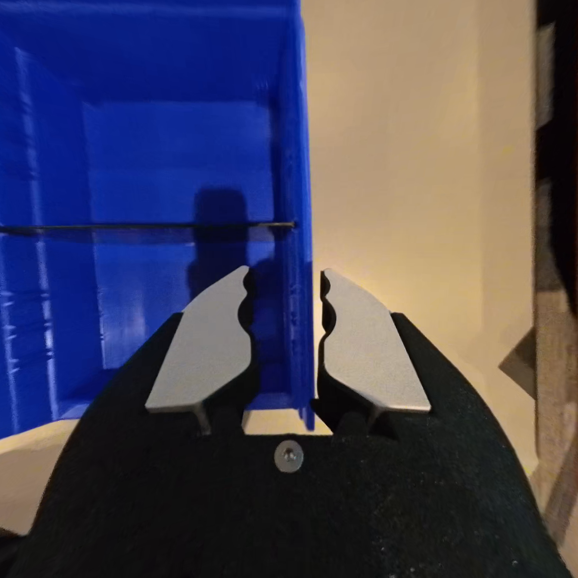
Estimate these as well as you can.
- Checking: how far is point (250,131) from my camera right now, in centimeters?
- Close to 23.5 centimeters.
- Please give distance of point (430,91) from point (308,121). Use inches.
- I get 5.0 inches.
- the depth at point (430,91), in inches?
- 9.6 inches, roughly.
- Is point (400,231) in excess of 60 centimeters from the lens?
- No.
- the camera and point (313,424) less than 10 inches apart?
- Yes.
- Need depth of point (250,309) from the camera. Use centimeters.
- I'd estimate 10.2 centimeters.
